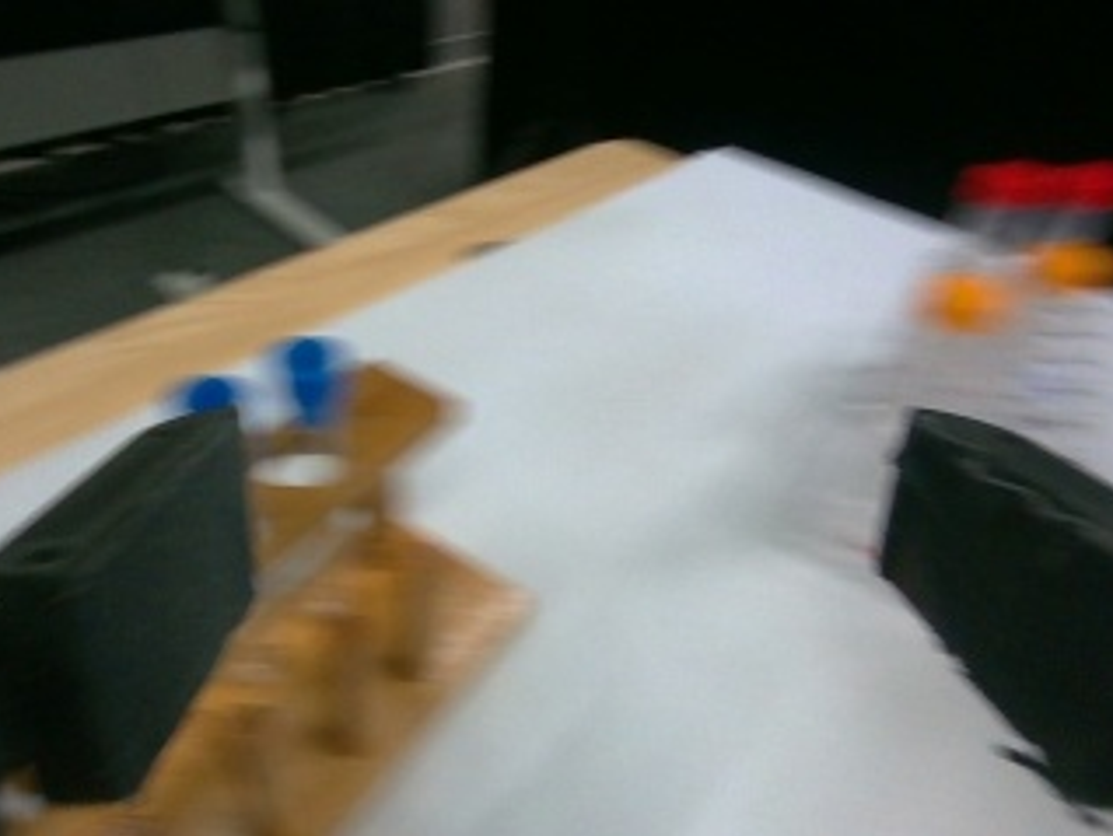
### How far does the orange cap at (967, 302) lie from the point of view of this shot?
0.227m.

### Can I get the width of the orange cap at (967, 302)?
0.024m.

